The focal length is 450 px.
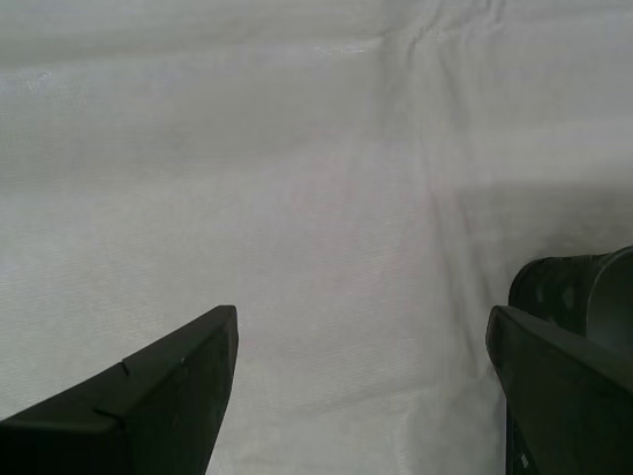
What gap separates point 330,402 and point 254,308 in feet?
0.197

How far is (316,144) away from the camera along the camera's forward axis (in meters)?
0.226

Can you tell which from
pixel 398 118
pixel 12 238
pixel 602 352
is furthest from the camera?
pixel 398 118

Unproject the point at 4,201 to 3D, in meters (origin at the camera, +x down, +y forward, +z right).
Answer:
(-0.016, 0.198, -0.137)

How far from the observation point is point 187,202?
213mm

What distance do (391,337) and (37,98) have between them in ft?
0.652

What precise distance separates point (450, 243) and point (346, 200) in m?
0.060

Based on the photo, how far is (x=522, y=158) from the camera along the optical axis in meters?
0.249

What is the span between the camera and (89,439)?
1.95 inches

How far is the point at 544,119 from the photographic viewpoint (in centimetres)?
25.3

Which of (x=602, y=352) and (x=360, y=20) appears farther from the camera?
(x=360, y=20)

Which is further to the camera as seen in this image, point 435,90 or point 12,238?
point 435,90

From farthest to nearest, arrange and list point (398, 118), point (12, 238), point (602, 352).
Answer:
point (398, 118), point (12, 238), point (602, 352)

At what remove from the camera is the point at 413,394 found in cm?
22.9

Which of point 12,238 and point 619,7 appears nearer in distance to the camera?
point 12,238

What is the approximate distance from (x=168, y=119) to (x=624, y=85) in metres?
0.258

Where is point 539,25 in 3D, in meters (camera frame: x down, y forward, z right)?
(-0.119, 0.255, 0.125)

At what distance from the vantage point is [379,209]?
23.0cm

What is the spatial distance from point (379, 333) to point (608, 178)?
0.538 feet

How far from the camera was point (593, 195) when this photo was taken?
0.258m

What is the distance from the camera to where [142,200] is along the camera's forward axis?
0.686ft

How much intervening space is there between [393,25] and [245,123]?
0.094m

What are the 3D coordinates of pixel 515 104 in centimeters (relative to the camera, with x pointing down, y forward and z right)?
(-7.3, 25.0, 11.0)
